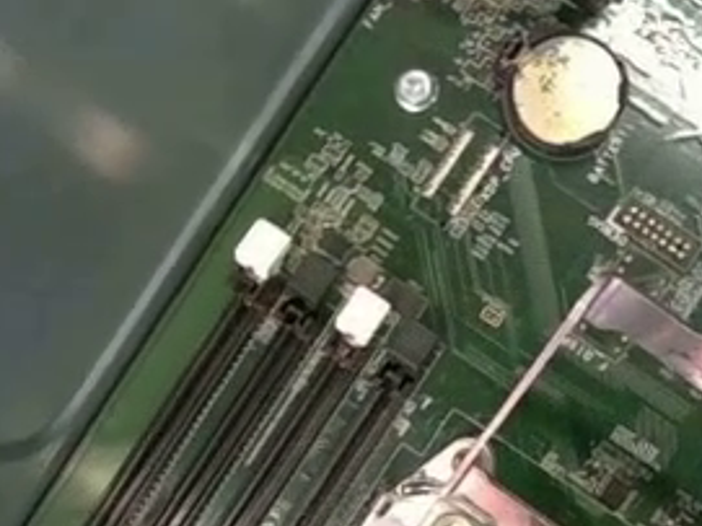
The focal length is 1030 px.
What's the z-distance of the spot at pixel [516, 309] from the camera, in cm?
19.0 cm.
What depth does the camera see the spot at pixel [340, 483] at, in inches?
7.4 in.
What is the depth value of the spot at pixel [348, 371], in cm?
18.8 cm.
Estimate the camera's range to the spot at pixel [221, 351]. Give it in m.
0.192 m.
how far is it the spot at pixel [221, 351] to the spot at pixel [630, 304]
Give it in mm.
75 mm.
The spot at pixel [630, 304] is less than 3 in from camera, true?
No.
